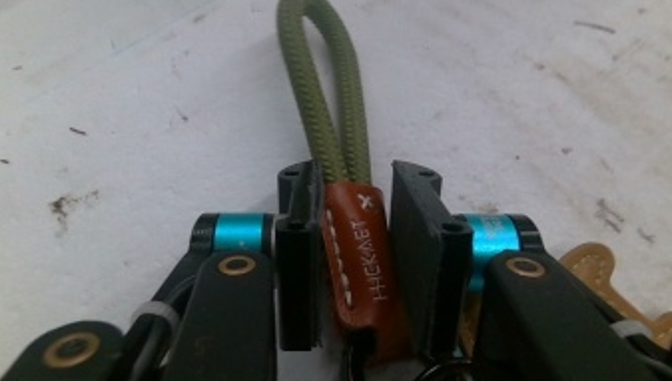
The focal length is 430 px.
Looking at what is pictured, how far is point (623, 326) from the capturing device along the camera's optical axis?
64 mm

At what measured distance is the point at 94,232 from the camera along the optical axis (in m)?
0.11

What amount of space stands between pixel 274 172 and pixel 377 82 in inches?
1.74

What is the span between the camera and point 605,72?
0.14 metres

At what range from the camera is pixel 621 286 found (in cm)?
10.8

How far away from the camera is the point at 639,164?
0.412 ft

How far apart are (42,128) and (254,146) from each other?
0.06 m

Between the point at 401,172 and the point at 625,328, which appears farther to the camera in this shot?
the point at 401,172

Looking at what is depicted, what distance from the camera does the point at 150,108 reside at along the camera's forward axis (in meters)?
0.13

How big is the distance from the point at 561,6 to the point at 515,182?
0.07 meters

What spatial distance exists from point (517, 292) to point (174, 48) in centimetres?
12.5

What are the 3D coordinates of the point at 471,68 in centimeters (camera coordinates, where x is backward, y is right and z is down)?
(-13.9, 4.3, -3.9)

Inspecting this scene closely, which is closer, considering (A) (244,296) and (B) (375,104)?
(A) (244,296)

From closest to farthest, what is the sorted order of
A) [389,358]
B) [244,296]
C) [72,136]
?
1. [244,296]
2. [389,358]
3. [72,136]

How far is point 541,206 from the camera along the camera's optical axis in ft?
0.39

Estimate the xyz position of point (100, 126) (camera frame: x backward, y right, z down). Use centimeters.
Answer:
(-12.5, -6.9, -1.9)

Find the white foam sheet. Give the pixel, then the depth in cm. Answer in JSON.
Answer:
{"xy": [44, 136], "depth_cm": 12.2}

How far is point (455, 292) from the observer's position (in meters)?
0.07
